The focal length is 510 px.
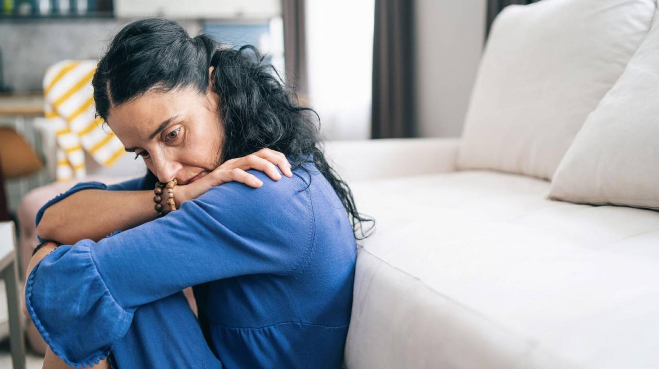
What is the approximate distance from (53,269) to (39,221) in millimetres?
390

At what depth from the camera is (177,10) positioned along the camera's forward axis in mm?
3775

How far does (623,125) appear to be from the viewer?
98 centimetres

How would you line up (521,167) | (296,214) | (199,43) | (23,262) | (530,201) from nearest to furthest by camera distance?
1. (296,214)
2. (199,43)
3. (530,201)
4. (521,167)
5. (23,262)

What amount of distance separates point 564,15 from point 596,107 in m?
0.31

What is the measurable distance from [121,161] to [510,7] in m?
1.65

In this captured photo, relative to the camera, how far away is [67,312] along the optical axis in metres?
0.68

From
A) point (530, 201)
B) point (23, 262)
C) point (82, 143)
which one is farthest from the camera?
point (82, 143)

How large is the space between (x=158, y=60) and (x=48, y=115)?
5.50ft

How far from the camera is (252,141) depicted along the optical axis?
0.87 metres

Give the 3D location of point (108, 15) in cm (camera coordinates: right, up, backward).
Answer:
(-172, 132, -396)

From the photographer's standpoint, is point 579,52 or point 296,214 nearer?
point 296,214

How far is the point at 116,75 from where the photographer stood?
2.68 ft

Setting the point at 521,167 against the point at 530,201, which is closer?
the point at 530,201

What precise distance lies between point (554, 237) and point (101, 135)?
1916mm

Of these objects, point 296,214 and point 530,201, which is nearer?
point 296,214

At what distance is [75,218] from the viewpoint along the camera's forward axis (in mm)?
976

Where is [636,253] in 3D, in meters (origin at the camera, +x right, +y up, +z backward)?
(0.43, -0.10, -0.72)

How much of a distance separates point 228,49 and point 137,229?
395mm

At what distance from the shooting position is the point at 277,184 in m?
0.74

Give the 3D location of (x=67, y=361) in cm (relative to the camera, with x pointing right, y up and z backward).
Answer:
(-36, -24, -70)

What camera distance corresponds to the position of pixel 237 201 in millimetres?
712

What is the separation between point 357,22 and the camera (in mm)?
3143
